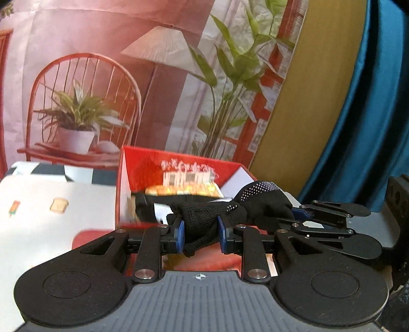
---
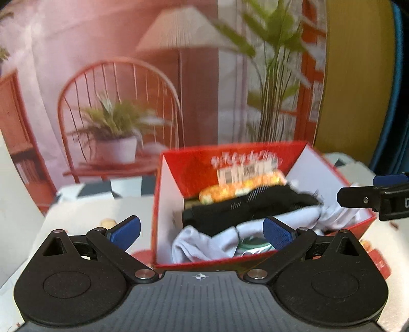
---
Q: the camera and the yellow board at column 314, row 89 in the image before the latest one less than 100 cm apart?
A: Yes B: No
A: A
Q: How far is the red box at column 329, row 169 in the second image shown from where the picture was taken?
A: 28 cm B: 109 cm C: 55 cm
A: A
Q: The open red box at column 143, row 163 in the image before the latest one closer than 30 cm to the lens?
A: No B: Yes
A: A
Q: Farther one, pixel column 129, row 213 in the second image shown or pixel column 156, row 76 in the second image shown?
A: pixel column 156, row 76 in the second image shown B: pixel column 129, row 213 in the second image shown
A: A
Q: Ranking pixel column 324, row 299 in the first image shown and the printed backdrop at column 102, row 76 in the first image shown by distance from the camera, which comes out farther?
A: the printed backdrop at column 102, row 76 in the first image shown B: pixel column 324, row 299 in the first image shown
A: A
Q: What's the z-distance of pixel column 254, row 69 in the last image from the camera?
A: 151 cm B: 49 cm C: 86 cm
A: B
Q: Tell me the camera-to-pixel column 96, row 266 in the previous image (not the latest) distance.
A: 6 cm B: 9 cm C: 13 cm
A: A
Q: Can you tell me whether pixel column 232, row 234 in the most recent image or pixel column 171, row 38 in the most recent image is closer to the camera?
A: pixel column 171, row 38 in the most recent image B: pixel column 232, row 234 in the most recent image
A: B
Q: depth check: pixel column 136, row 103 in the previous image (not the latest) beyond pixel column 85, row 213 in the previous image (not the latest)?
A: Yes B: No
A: A
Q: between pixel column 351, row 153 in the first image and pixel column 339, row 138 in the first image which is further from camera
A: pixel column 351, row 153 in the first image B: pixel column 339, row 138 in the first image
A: B
